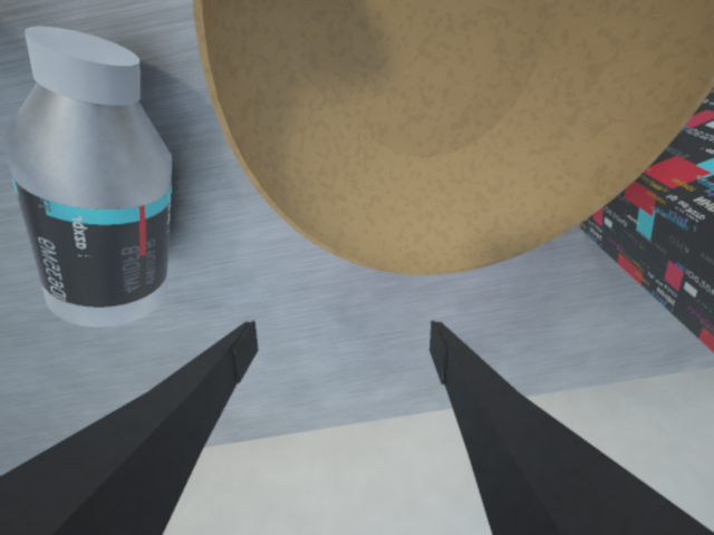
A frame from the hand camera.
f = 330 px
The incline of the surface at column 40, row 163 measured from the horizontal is 31 deg.
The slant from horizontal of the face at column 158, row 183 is 74 deg.
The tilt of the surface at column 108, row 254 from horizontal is 26 deg.
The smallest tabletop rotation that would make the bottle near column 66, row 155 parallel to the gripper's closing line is 68 deg.
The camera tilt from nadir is 41 deg.
